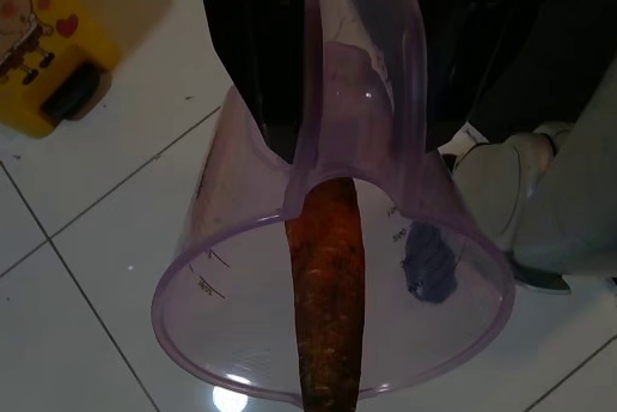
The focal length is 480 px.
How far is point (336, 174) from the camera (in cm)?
8.9
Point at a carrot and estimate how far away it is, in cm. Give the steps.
Position in the image: (325, 242)
Endpoints: (298, 341), (362, 335)
Size in the image = sqrt((362 - 298)^2 + (341 - 335)^2) = 64 px
Real size: about 1.4 cm
Distance = focal length * real size / size in the image = 480 * 1.4 / 64 = 10.5 cm
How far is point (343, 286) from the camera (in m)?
0.106
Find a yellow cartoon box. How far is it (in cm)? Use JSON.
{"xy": [14, 48], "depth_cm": 54.8}
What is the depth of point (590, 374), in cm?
59.0
